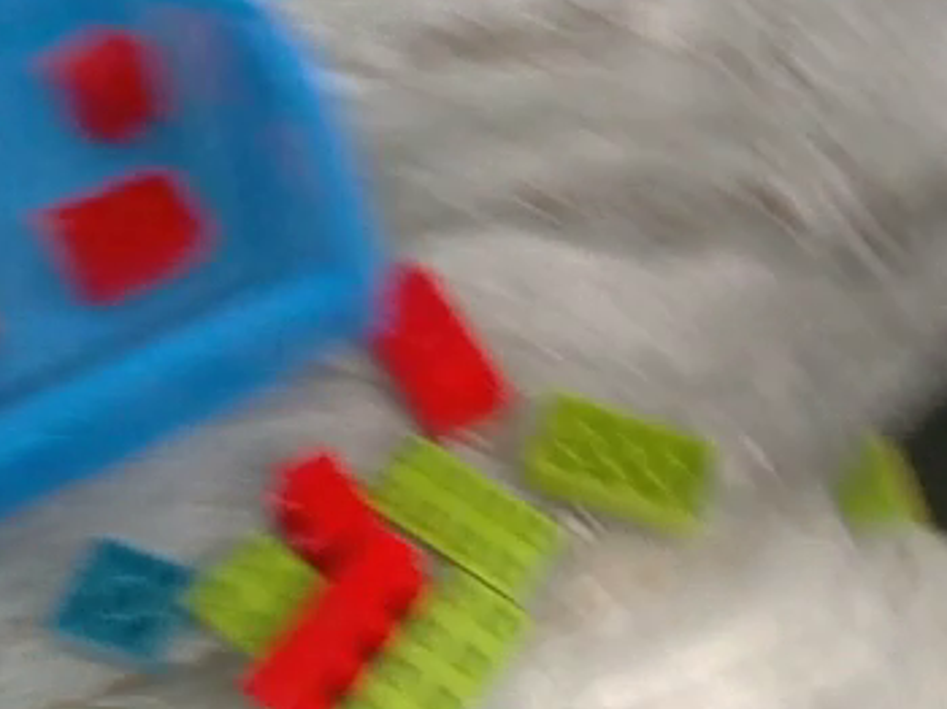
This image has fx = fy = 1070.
A curtain drawn across the picture starting from the right side would cover which first, the blue brick at (125, 596) or the green brick at (593, 455)?
A: the blue brick B: the green brick
Answer: B: the green brick
For an arm entering from the right edge of the camera's view, which of the blue brick at (125, 596) or the green brick at (593, 455) is first in line?
A: the green brick B: the blue brick
Answer: A: the green brick
